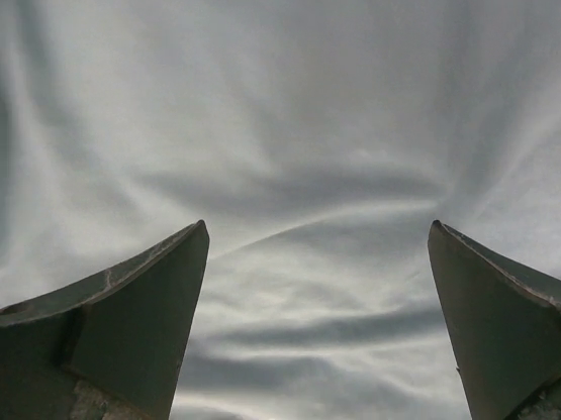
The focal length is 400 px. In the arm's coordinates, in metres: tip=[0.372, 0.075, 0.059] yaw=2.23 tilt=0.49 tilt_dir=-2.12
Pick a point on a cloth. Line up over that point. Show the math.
Cloth: at (315, 96)
Going straight down, the gripper lands at: (335, 184)
Error right in the image ≈ -0.008 m
Error up in the image ≈ 0.042 m
Image right, in the arm's axes = (cos(yaw), sin(yaw)) = (cos(2.23), sin(2.23)) = (-0.612, 0.790)
Image up, in the arm's axes = (-sin(yaw), cos(yaw)) = (-0.790, -0.612)
Move = error right × image right + error up × image up = -0.008 × (-0.612, 0.790) + 0.042 × (-0.790, -0.612) = (-0.028, -0.032) m
Goal = tip + move = (0.372, 0.075) + (-0.028, -0.032) = (0.344, 0.043) m
Length of the move = √((-0.028)² + (-0.032)²) = 0.043 m
Already lined up (within 0.02 m)? 0.043 ≥ 0.02, so no
